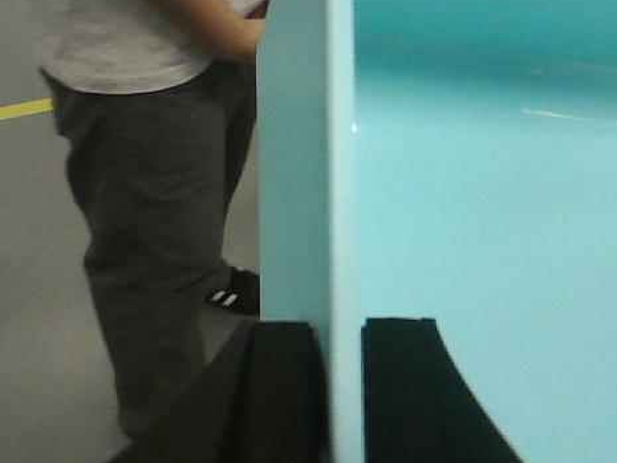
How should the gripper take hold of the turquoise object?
Close one finger on each side of its wall and squeeze gently so the wall doesn't bend.
Report the depth difference of the spot at pixel [175, 55] with respect to the bin near [552, 215]. Use centimetres. Just the number.
43.6
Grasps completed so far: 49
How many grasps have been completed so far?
So far, 49 grasps have been completed.
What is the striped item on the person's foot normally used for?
It is worn to protect the foot while walking.
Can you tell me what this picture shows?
A gripper's dark fingers are at the edge of a smooth turquoise container, with a person in a light grey top and dark trousers standing on a grey floor behind it.
